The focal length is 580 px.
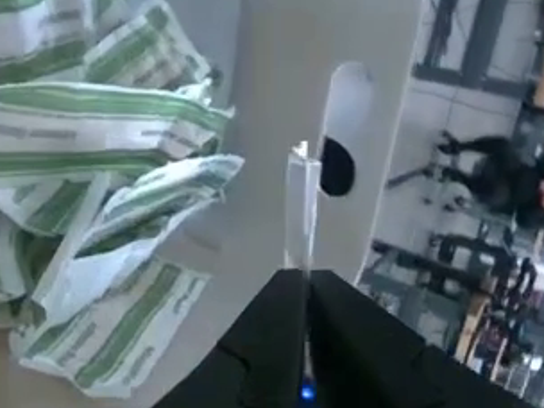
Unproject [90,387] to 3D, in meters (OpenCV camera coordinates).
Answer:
(-0.051, 0.052, 0.163)

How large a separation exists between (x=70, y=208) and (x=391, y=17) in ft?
0.471

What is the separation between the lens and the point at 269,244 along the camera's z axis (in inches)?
10.13

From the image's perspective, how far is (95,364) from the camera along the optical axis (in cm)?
17.2

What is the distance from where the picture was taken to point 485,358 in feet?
10.513

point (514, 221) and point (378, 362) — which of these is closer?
point (378, 362)

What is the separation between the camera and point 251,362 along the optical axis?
70 millimetres

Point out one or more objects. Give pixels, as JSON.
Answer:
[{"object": "thin pale packet", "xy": [299, 235]}]

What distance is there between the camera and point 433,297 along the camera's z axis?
329.6 centimetres

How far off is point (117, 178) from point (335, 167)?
12.7 cm

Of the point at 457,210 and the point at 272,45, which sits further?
the point at 457,210

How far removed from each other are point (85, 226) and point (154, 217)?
32 millimetres

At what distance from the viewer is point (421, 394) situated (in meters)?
0.062

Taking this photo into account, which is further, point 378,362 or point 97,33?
point 97,33

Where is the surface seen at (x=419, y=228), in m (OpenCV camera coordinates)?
(0.912, 0.149, 3.647)

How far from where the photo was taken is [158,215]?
0.185 m

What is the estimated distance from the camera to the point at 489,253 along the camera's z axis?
3.554 meters

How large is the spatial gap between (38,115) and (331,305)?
0.084 metres
